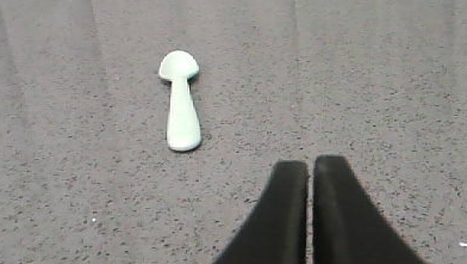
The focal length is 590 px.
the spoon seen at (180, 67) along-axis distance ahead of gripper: 35.1 centimeters
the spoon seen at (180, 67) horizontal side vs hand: left
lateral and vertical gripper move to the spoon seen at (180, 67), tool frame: left by 10.0 centimeters / down by 12.4 centimeters
